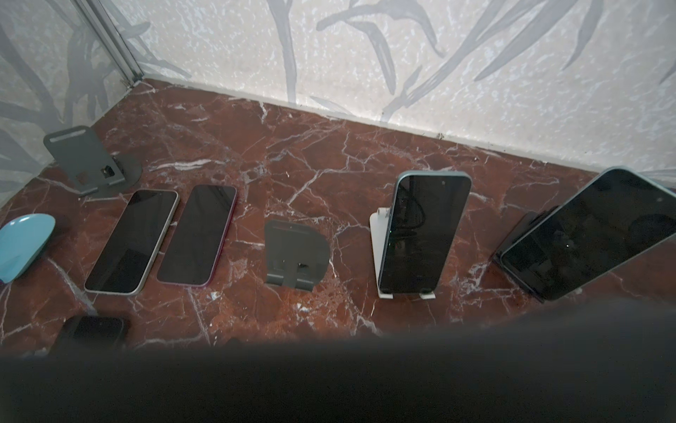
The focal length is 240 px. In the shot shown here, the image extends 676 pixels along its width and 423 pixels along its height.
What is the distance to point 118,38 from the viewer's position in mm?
507

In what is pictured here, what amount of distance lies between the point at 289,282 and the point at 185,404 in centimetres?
20.1

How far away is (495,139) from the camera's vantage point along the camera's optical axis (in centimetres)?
46.8

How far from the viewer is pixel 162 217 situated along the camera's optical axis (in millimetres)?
349

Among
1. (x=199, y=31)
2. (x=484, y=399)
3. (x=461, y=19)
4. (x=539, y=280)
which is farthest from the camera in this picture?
(x=199, y=31)

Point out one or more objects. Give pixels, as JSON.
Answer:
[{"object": "empty dark phone stand", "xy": [296, 256]}, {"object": "white stand", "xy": [377, 243]}]

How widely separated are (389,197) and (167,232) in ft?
1.115

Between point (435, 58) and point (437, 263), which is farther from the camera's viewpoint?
point (435, 58)

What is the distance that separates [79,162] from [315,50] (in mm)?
401

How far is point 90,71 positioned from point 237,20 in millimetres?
346

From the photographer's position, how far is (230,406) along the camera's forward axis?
7.5 centimetres

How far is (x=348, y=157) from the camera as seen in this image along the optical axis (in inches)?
16.81

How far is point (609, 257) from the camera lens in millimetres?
244

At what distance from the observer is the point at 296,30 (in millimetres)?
416

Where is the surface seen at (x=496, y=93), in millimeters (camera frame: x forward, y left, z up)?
(408, -287, 192)

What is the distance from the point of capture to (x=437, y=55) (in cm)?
39.0

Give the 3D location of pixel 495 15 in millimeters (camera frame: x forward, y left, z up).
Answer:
(334, -234, 260)
